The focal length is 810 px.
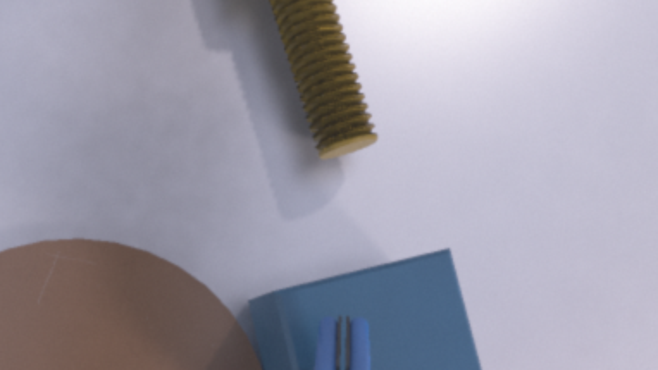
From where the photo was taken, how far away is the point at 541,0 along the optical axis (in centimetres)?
23.2

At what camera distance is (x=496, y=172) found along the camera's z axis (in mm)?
218

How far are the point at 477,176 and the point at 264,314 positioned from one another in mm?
74

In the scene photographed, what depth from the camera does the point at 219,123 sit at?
20.3 cm

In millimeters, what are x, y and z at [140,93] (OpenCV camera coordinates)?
(-46, -22, 199)

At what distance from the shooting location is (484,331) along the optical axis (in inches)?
8.22

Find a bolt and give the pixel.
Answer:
(305, 16)

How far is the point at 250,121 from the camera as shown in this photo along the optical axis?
0.205 m

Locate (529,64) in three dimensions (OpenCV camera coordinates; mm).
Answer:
(56, -34, 227)

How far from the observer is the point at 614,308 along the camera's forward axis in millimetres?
219

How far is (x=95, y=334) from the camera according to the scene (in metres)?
0.182

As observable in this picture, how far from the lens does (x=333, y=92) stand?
191mm

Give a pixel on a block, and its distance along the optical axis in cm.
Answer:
(405, 355), 16.2 cm
